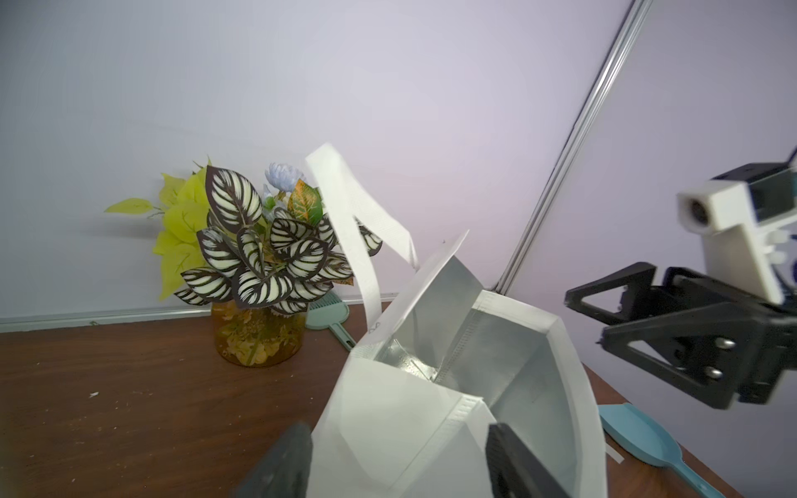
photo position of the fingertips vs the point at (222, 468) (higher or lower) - Higher.
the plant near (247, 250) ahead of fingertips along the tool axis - 19.0 centimeters.
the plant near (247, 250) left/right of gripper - Left.
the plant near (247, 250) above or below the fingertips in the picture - Above.
